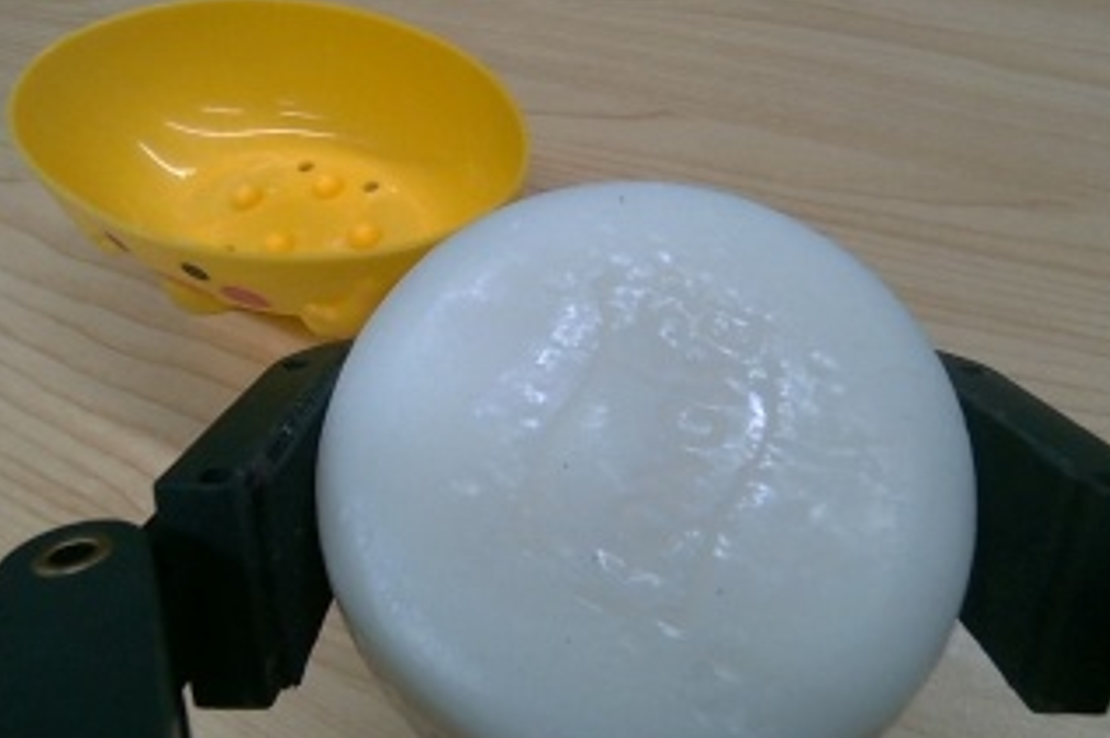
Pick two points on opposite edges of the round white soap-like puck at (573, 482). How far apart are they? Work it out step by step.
Physical span ≈ 6.2 cm
Edge pixels: (320, 482), (971, 482)
Apparent span = 971 − 320 = 651 px
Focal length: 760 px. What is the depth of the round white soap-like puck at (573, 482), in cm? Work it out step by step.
Depth = focal length × physical span ÷ apparent span = 760 × 6.2 ÷ 651 = 7.2 cm
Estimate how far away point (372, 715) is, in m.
0.148
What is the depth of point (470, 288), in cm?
7.7
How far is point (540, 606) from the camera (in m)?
0.065
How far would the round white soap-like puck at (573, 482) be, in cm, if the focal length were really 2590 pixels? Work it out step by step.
Depth = focal length × physical span ÷ apparent span = 2590 × 6.2 ÷ 651 = 24.7 cm
